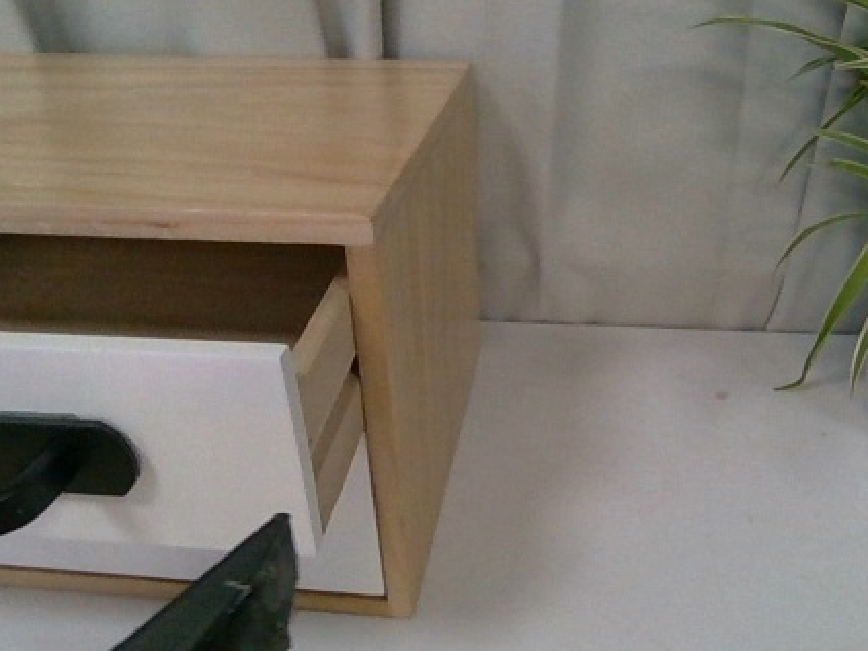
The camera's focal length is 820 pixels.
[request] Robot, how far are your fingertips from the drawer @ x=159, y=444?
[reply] 18.9 cm
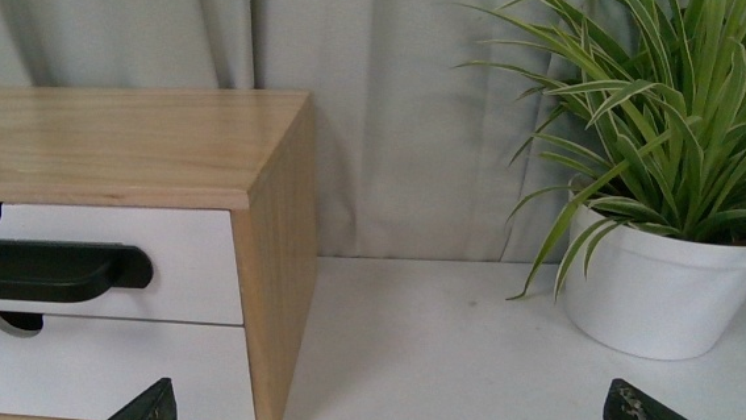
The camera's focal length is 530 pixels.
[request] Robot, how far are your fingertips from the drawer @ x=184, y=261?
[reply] 23.3 cm
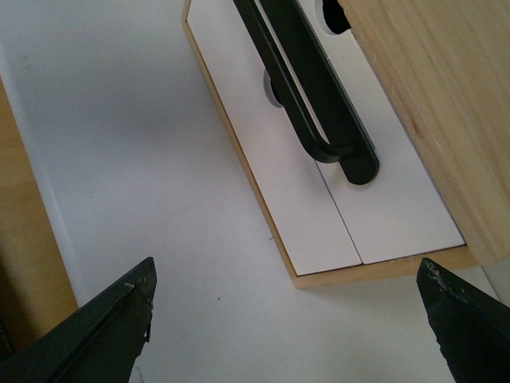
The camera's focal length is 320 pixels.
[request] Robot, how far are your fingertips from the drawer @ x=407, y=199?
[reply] 12.0 cm
